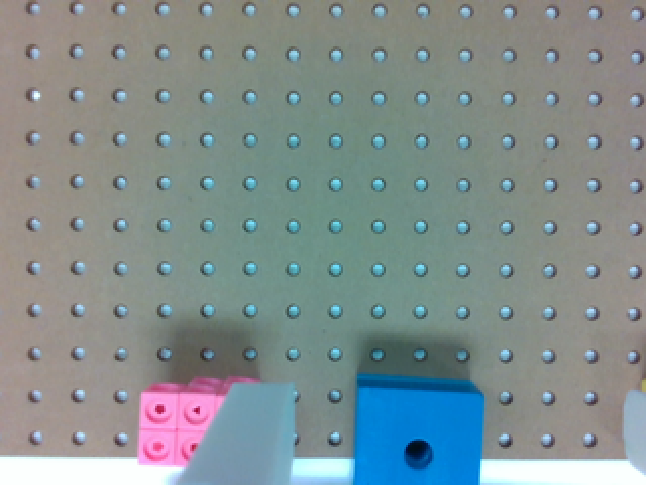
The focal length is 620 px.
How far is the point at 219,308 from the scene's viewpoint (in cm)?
35.9

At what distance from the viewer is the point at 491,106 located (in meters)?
0.359

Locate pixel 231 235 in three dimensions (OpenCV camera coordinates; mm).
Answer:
(-54, -3, 359)

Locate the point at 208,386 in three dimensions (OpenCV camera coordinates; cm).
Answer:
(-6.3, 8.0, 33.9)

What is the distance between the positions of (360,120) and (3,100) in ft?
0.675

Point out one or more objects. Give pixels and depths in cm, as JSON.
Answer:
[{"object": "blue block", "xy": [418, 433], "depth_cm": 33.0}]

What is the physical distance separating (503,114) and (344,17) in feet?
0.353

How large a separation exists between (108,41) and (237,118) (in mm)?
86

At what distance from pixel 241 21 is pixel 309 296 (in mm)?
163

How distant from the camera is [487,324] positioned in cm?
36.0

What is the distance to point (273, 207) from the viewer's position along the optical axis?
35.9cm

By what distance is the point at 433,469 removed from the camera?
331mm

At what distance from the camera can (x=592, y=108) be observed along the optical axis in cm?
36.0

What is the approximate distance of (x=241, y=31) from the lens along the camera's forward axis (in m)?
0.358

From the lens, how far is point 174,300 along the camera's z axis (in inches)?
14.15
